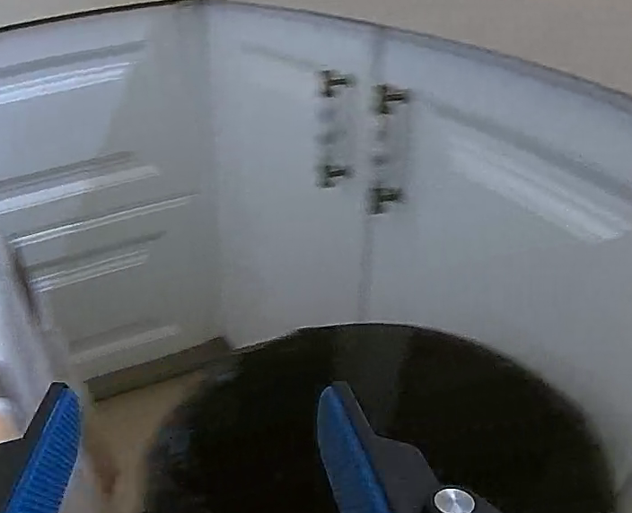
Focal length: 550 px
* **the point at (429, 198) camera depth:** 46.7 centimetres
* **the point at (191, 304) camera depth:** 98.4 centimetres
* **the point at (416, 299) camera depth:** 51.8 centimetres
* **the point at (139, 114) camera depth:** 76.9 centimetres
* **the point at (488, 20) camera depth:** 32.2 centimetres
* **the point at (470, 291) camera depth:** 45.1 centimetres
